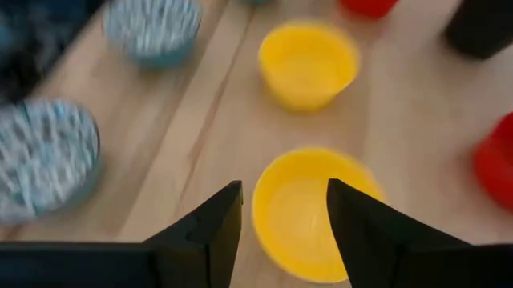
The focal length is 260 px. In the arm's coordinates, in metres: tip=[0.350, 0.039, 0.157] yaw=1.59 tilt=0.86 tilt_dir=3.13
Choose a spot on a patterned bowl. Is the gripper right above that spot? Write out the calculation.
Patterned bowl: at (49, 129)
Going straight down, the gripper lands at: (265, 238)
Gap right in the picture ≈ -0.212 m
Gap up in the picture ≈ 0.099 m
Picture right, in the arm's axes = (cos(yaw), sin(yaw)) = (cos(1.59), sin(1.59)) = (-0.019, 1.000)
Picture up, in the arm's axes = (-sin(yaw), cos(yaw)) = (-1.000, -0.019)
Move = gap right × picture right + gap up × picture up = -0.212 × (-0.019, 1.000) + 0.099 × (-1.000, -0.019) = (-0.095, -0.214) m
Target = tip + move = (0.350, 0.039) + (-0.095, -0.214) = (0.255, -0.175) m
Length of the move = √((-0.095)² + (-0.214)²) = 0.234 m
Lined up (within 0.02 m)? 0.234 ≥ 0.02, so no
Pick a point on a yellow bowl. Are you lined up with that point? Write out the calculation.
Yellow bowl: at (291, 220)
Going straight down, the gripper lands at: (265, 238)
Gap right in the picture ≈ 0.027 m
Gap up in the picture ≈ 0.020 m
Picture right, in the arm's axes = (cos(yaw), sin(yaw)) = (cos(1.59), sin(1.59)) = (-0.019, 1.000)
Picture up, in the arm's axes = (-sin(yaw), cos(yaw)) = (-1.000, -0.019)
Move = gap right × picture right + gap up × picture up = 0.027 × (-0.019, 1.000) + 0.020 × (-1.000, -0.019) = (-0.021, 0.027) m
Target = tip + move = (0.350, 0.039) + (-0.021, 0.027) = (0.329, 0.066) m
Length of the move = √((-0.021)² + 0.027²) = 0.034 m
Lined up (within 0.02 m)? 0.034 ≥ 0.02, so no
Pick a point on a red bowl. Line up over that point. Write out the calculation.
Red bowl: at (494, 151)
Going straight down, the gripper lands at: (265, 238)
Gap right in the picture ≈ 0.237 m
Gap up in the picture ≈ 0.085 m
Picture right, in the arm's axes = (cos(yaw), sin(yaw)) = (cos(1.59), sin(1.59)) = (-0.019, 1.000)
Picture up, in the arm's axes = (-sin(yaw), cos(yaw)) = (-1.000, -0.019)
Move = gap right × picture right + gap up × picture up = 0.237 × (-0.019, 1.000) + 0.085 × (-1.000, -0.019) = (-0.090, 0.235) m
Target = tip + move = (0.350, 0.039) + (-0.090, 0.235) = (0.260, 0.274) m
Length of the move = √((-0.090)² + 0.235²) = 0.252 m
Lined up already (within 0.02 m)? 0.252 ≥ 0.02, so no
